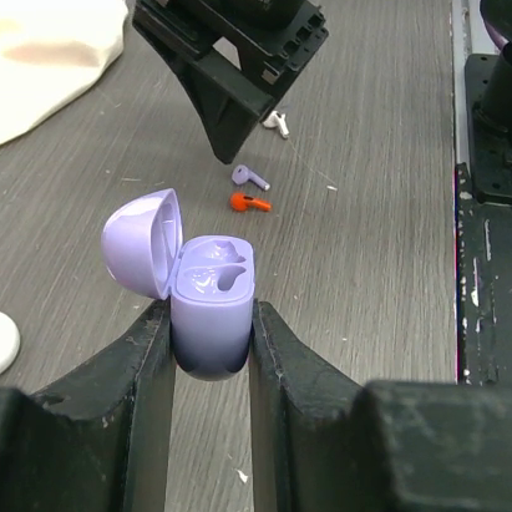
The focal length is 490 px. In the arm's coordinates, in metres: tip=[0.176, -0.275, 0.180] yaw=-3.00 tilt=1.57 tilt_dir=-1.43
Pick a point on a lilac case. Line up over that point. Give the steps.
Lilac case: pixel (206, 272)
Going straight down, the gripper lands at: (208, 307)
Error right in the picture ≈ 0.003 m
Error up in the picture ≈ -0.008 m (measured parallel to the ground, though from here the point appears above the landing spot)
Picture right, in the arm's axes = (cos(yaw), sin(yaw)) = (cos(-3.00), sin(-3.00)) = (-0.990, -0.141)
Picture up, in the arm's axes = (-sin(yaw), cos(yaw)) = (0.141, -0.990)
Move = error right * picture right + error up * picture up = 0.003 * (-0.990, -0.141) + (-0.008) * (0.141, -0.990) = (-0.004, 0.007) m
Target = tip + move = (0.176, -0.275) + (-0.004, 0.007) = (0.172, -0.268) m
Distance to move = sqrt((-0.004)^2 + 0.007^2) = 0.008 m
Lined up to begin with (within 0.02 m)? 0.008 < 0.02, so yes
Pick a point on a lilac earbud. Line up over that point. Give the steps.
Lilac earbud: pixel (242, 175)
Going straight down, the gripper lands at: (208, 307)
Error right in the picture ≈ 0.011 m
Error up in the picture ≈ 0.225 m
Picture right, in the arm's axes = (cos(yaw), sin(yaw)) = (cos(-3.00), sin(-3.00)) = (-0.990, -0.141)
Picture up, in the arm's axes = (-sin(yaw), cos(yaw)) = (0.141, -0.990)
Move = error right * picture right + error up * picture up = 0.011 * (-0.990, -0.141) + 0.225 * (0.141, -0.990) = (0.021, -0.224) m
Target = tip + move = (0.176, -0.275) + (0.021, -0.224) = (0.197, -0.499) m
Distance to move = sqrt(0.021^2 + (-0.224)^2) = 0.225 m
Lined up to begin with (within 0.02 m)? 0.225 >= 0.02, so no
